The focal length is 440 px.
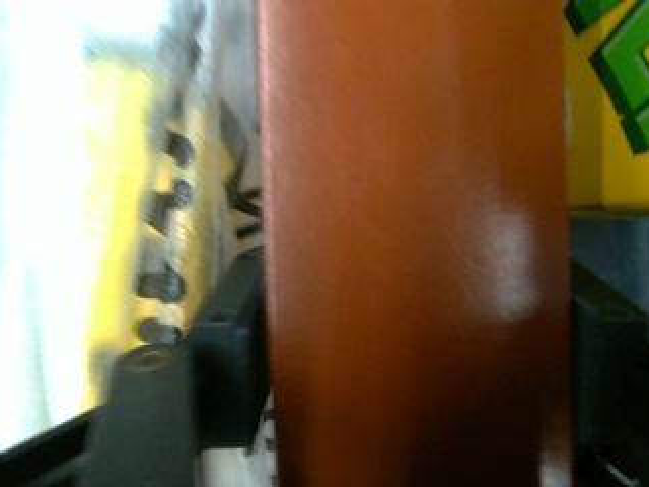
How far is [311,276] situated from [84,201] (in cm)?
9.1

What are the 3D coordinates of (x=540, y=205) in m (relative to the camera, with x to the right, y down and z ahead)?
(0.031, -0.005, 0.060)

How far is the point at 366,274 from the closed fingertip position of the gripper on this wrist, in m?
0.051

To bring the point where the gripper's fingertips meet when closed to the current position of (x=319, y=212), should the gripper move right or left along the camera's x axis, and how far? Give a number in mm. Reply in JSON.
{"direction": "left", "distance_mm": 18}

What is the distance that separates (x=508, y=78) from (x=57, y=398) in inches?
5.47

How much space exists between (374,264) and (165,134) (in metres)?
0.055

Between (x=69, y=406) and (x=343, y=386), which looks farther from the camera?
(x=69, y=406)

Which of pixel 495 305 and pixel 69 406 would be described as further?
pixel 69 406

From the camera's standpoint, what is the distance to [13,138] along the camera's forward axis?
0.420 feet

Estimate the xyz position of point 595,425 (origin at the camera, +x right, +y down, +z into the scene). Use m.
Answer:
(0.041, 0.028, 0.064)

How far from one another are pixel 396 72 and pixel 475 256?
28 mm

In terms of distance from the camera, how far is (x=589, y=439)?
6.4cm

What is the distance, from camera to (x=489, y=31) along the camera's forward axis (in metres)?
0.059

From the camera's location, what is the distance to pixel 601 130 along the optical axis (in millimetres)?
73

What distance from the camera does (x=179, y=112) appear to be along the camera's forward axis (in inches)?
3.54

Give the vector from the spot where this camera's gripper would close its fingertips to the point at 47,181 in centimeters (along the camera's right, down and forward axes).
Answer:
(-9.3, -2.4, 1.5)

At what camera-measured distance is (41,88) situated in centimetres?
12.6

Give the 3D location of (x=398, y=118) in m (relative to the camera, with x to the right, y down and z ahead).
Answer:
(0.010, -0.017, 0.060)

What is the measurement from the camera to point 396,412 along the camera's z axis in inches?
2.47

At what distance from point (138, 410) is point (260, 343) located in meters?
0.022

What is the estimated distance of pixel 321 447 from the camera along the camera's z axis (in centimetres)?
6.4

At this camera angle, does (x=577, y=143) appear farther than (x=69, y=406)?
No

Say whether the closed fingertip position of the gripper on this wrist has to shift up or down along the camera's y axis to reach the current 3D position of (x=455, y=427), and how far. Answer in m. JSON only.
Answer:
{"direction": "down", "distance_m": 0.020}

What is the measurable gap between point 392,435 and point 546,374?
2.4 cm

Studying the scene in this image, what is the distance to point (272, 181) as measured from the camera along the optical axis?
0.063 m
